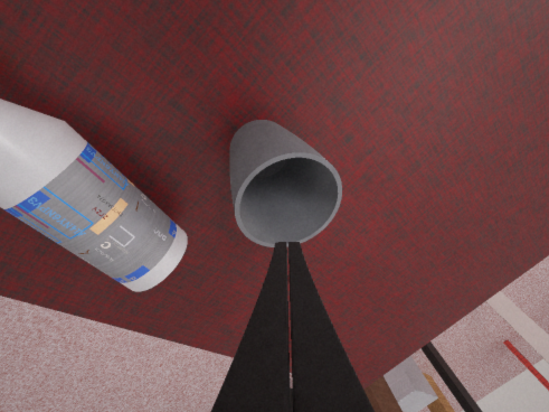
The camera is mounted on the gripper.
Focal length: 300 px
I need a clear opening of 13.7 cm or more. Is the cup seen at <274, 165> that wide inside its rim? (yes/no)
no
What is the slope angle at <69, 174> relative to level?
46 deg
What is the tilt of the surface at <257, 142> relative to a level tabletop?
84 deg
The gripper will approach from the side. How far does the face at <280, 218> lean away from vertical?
5 deg
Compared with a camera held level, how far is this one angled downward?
53 deg
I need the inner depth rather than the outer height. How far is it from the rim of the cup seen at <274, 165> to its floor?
8.7 cm
